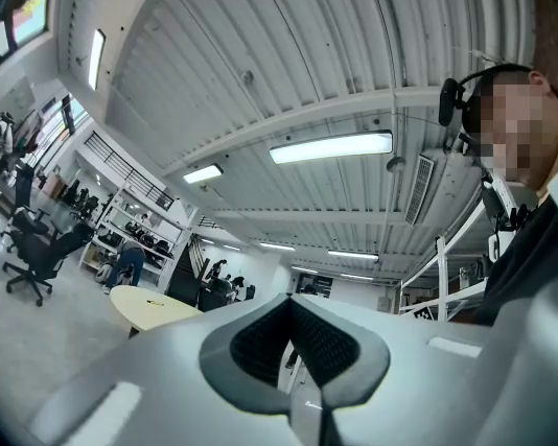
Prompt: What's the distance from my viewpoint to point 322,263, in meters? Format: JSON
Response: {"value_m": 6.12}

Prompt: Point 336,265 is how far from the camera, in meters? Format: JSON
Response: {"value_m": 5.91}

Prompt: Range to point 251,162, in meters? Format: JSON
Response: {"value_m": 2.43}

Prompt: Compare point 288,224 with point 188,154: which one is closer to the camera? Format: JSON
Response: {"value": "point 188,154"}

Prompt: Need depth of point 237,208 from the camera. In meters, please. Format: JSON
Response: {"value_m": 4.29}

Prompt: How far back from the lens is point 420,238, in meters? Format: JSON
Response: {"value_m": 2.68}

